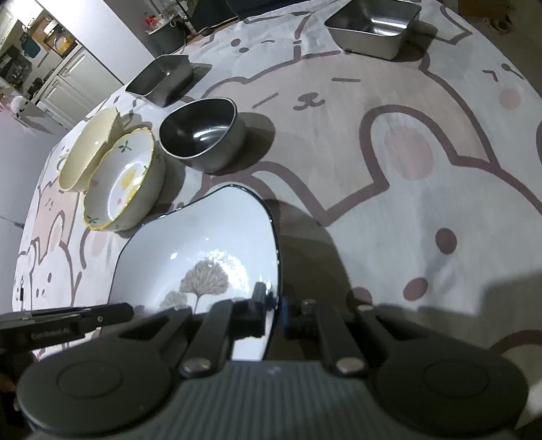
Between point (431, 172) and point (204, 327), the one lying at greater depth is point (431, 172).
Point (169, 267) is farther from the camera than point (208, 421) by 7.1 in.
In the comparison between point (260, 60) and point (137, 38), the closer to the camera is point (260, 60).
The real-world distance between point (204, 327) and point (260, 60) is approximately 15.3 in.
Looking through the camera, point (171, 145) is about 11.1 in away.
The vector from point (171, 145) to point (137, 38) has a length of 85.1 in.
